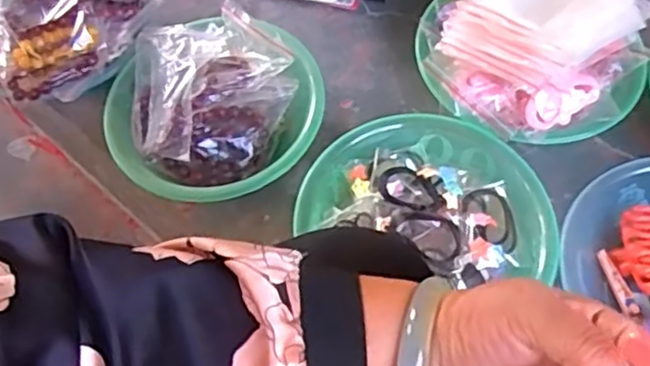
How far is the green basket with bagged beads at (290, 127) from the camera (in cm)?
73.3
